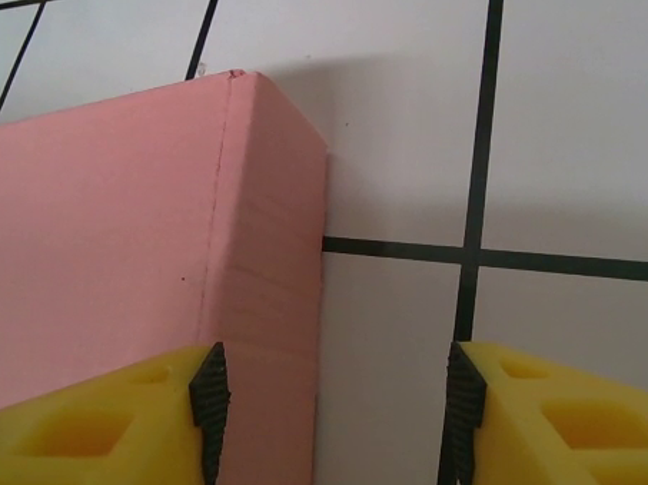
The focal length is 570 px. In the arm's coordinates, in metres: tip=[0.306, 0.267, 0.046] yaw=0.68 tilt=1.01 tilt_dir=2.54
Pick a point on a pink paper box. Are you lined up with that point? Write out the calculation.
Pink paper box: at (56, 249)
Going straight down, the gripper lands at: (408, 394)
Offset right in the image ≈ -0.065 m
Offset up in the image ≈ 0.031 m
Image right, in the arm's axes = (cos(yaw), sin(yaw)) = (cos(0.68), sin(0.68)) = (0.778, 0.629)
Image up, in the arm's axes = (-sin(yaw), cos(yaw)) = (-0.629, 0.778)
Move = offset right * image right + offset up * image up = -0.065 * (0.778, 0.629) + 0.031 * (-0.629, 0.778) = (-0.070, -0.017) m
Goal = tip + move = (0.306, 0.267) + (-0.070, -0.017) = (0.236, 0.250) m
Length of the move = sqrt((-0.070)^2 + (-0.017)^2) = 0.072 m
Lined up (within 0.02 m)? 0.072 >= 0.02, so no
